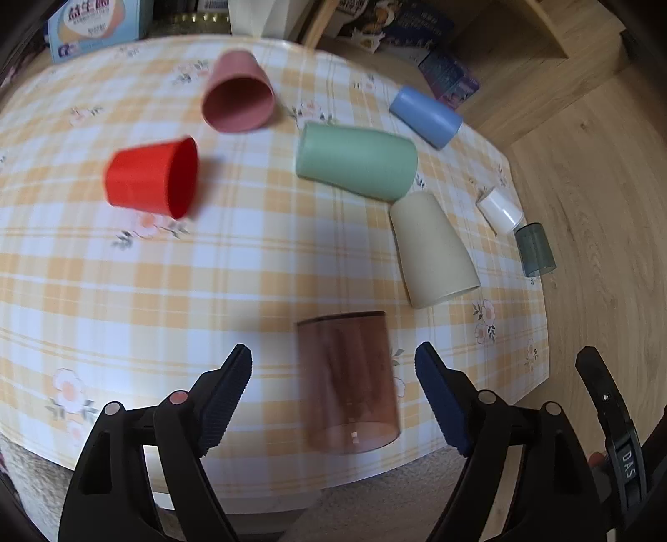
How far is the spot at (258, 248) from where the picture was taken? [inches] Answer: The spot at (258, 248) lies at roughly 8.2 in from the camera.
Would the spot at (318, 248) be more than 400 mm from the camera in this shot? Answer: No.
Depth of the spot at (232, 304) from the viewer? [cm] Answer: In camera coordinates, the spot at (232, 304) has a depth of 18.8 cm.
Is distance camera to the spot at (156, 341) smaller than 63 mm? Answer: No.
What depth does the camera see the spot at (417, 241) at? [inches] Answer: The spot at (417, 241) appears at a camera distance of 8.8 in.
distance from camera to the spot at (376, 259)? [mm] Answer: Measured from the camera, the spot at (376, 259) is 253 mm away.
